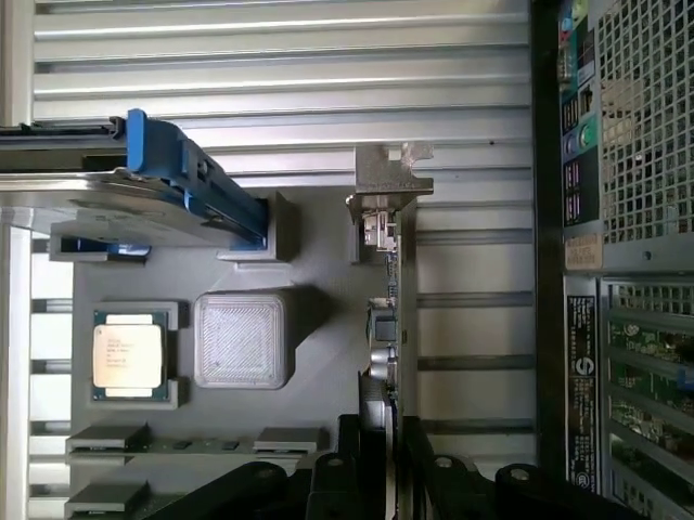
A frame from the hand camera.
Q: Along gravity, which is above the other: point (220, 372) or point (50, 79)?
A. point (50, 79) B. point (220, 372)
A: B
